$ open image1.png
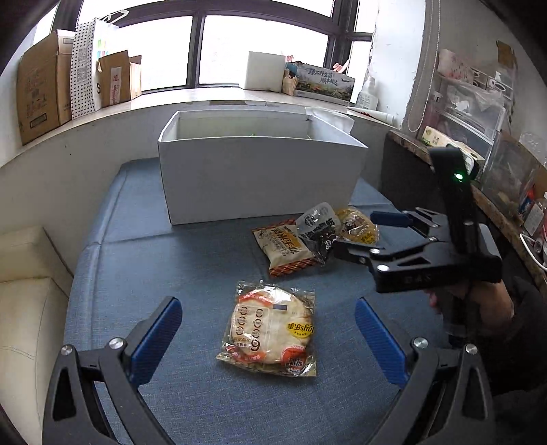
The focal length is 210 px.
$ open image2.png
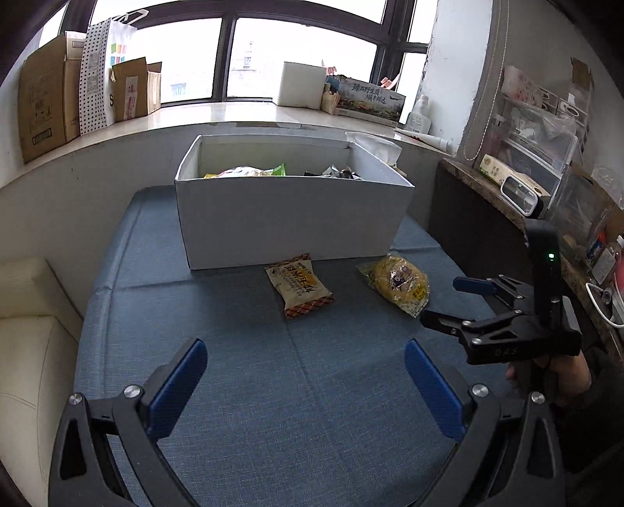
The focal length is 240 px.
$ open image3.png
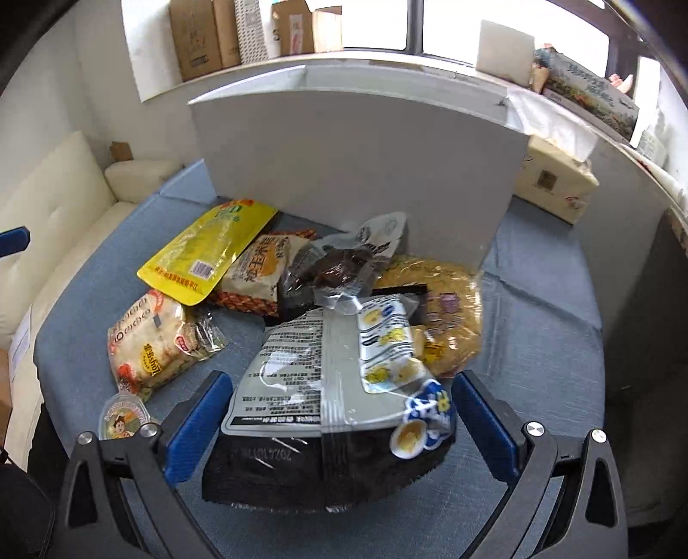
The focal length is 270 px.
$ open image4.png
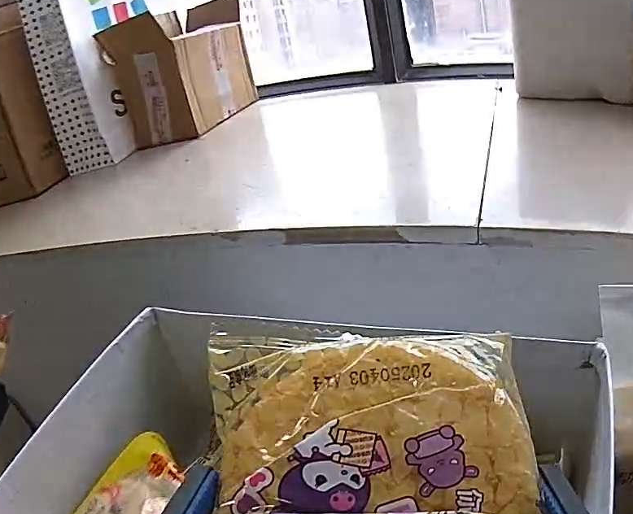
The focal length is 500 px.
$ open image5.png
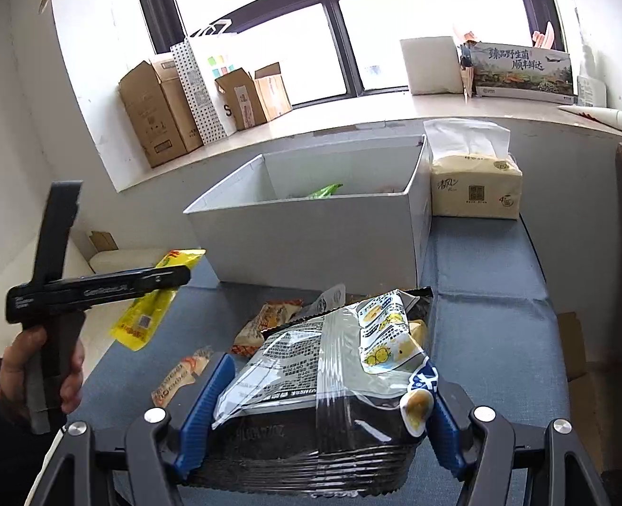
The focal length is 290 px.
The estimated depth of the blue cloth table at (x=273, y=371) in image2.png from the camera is 0.206 metres.
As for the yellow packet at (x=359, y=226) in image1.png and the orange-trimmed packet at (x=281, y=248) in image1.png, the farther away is the yellow packet.
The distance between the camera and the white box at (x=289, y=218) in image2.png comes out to 0.264 metres.
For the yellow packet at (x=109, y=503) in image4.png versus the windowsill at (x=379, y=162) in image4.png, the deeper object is the windowsill.
